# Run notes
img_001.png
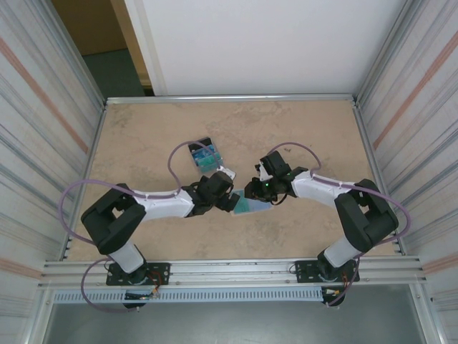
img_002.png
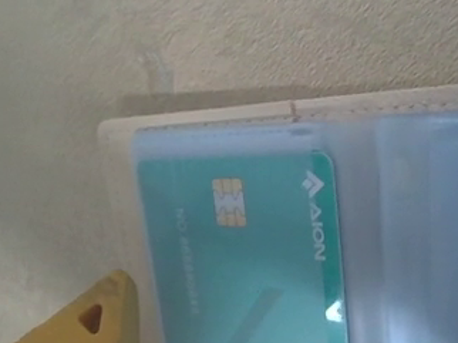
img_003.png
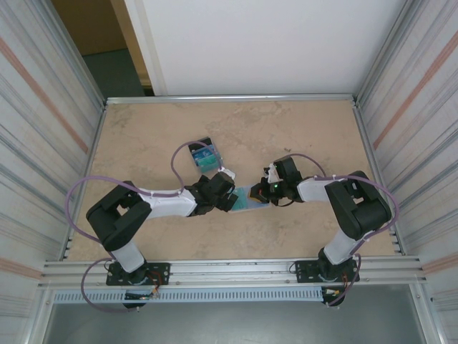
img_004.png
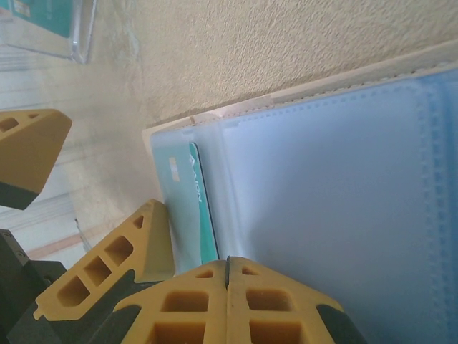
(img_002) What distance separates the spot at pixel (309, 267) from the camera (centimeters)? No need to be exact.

12 centimeters

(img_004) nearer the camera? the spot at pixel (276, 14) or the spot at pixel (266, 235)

the spot at pixel (276, 14)

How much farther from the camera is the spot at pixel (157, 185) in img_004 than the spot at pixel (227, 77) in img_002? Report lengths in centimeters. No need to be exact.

4 centimeters

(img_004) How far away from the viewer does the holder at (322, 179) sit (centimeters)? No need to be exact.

7 centimeters

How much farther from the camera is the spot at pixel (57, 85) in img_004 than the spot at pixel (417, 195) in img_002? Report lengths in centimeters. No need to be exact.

25 centimeters

